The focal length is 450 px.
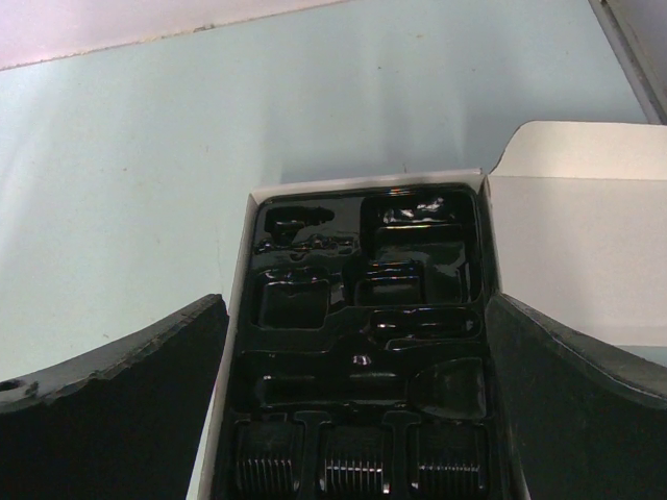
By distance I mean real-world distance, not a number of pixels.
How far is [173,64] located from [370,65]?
28.4 cm

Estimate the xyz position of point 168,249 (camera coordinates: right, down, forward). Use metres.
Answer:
(-0.172, 0.000, 0.477)

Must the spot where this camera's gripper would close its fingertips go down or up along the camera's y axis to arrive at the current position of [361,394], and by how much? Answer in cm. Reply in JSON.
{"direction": "down", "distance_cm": 8.4}

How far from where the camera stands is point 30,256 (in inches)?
20.24

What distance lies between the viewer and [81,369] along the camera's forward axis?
0.284ft

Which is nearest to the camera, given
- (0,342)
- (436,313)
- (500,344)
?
(500,344)

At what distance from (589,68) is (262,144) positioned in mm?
373

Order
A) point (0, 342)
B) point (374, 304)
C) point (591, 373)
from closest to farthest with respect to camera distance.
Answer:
point (591, 373) < point (374, 304) < point (0, 342)

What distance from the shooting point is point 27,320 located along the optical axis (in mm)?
472

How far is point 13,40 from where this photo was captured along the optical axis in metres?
0.701

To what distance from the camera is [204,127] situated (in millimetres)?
556

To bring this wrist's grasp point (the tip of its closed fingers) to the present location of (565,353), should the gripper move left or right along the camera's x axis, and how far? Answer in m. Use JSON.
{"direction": "right", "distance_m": 0.041}

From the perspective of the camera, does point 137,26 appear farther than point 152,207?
Yes

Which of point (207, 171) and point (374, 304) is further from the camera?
point (207, 171)

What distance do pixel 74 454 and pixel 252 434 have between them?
0.263 m

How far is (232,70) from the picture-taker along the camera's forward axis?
0.599 m

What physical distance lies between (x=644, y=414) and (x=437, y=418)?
0.247 m

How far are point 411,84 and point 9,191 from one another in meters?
0.510

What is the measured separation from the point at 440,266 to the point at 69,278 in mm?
387

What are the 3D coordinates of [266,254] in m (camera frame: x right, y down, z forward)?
(-0.056, 0.004, 0.382)

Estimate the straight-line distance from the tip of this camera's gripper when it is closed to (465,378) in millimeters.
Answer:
191

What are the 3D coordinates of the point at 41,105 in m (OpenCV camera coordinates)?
(-0.413, -0.204, 0.652)

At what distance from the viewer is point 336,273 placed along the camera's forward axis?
0.361 m

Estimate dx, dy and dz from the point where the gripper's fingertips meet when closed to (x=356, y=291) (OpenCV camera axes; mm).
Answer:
(12, 15, 211)

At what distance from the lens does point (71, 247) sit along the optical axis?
508 mm

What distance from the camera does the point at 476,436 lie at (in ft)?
0.932

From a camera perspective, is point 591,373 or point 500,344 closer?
point 591,373
